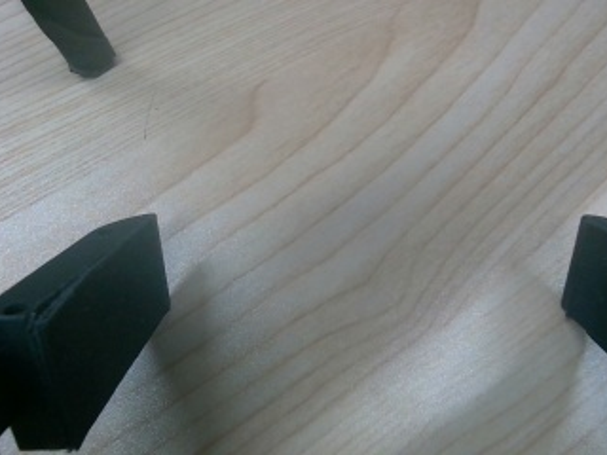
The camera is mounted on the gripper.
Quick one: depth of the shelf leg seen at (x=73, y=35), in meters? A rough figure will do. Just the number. 0.07
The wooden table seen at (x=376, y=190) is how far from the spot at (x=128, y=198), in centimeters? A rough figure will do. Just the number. 4
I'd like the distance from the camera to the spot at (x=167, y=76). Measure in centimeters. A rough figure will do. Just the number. 8
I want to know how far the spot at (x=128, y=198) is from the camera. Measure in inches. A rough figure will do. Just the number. 3
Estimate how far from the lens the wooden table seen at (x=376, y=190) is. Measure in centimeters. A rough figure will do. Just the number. 7
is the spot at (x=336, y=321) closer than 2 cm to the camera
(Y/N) N
